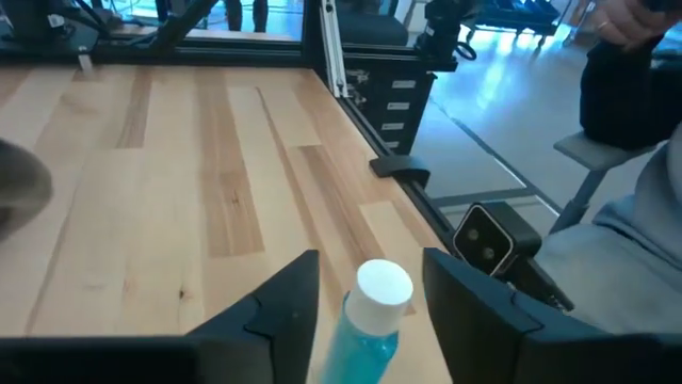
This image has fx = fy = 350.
- What is the range offset of the surface at (331, 141) behind the surface at (182, 244)? [inches]
- By about 5.6 inches.
- Order the surface at (443, 235) and the surface at (66, 106) by distance to the camera: which is closest?
- Closer: the surface at (443, 235)
- Work out how far the surface at (44, 131) is from the camera's viewpoint. [inches]
- 12.6 inches from the camera.
- Compute the depth of the surface at (329, 181) in camera coordinates. [inches]
- I'd estimate 12.8 inches.
